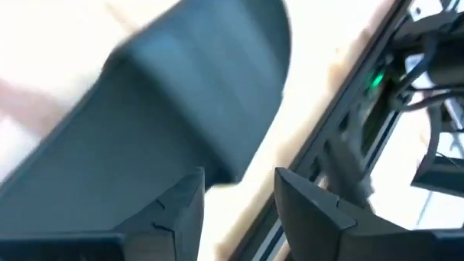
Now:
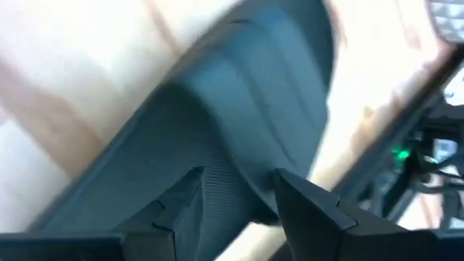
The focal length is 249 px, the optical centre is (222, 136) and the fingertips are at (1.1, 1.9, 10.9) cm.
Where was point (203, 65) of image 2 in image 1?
[151, 36]
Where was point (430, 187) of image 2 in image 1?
[411, 105]
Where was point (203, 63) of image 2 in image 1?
[151, 35]
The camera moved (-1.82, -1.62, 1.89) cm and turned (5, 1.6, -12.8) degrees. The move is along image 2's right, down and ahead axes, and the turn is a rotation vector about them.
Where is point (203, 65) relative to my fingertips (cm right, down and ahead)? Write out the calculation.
In image 1: (151, 36)
Lens distortion: small
With the camera's turn undone = (151, 36) rotated by (-5, -1.6, 12.8) degrees = (167, 46)
Disparity in x = 167 - 203 = -36 px
Pixels from centre = 167 - 222 = -55 px
Depth = (focal length * move right - pixels from centre * move ahead) / disparity = (249 * (-1.82) - (-55) * 1.89) / (-36) = (-453.18 - (-103.95)) / (-36) = -349.23 / (-36) = 9.7 cm
Right of the camera = (x - centre x) * depth / focal length = (203 - 222) * 9.7 / 249 = -0.7 cm
Down from the camera = (y - centre y) * depth / focal length = (65 - 136) * 9.7 / 249 = -2.8 cm
From the fingertips = (right, down, depth) - fingertips = (-0.7, -2.8, 9.7) - (1.1, 1.9, 10.9) = (-1.8, -4.7, -1.2) cm
Between the fingers? no
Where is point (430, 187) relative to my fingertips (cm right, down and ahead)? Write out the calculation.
In image 1: (411, 105)
Lens distortion: small
With the camera's turn undone = (411, 105) rotated by (-5, -1.6, 12.8) degrees = (400, 168)
Disparity in x = 400 - 430 = -30 px
Pixels from centre = 400 - 222 = 178 px
Depth = (focal length * move right - pixels from centre * move ahead) / disparity = (249 * (-1.82) - 178 * 1.89) / (-30) = (-453.18 - 336.42) / (-30) = -789.6 / (-30) = 26.3 cm
Right of the camera ≈ 22.4 cm
Down from the camera ≈ 5.5 cm
From the fingertips = (right, down, depth) - fingertips = (22.4, 5.5, 26.3) - (1.1, 1.9, 10.9) = (21.3, 3.6, 15.4) cm
Between the fingers? no
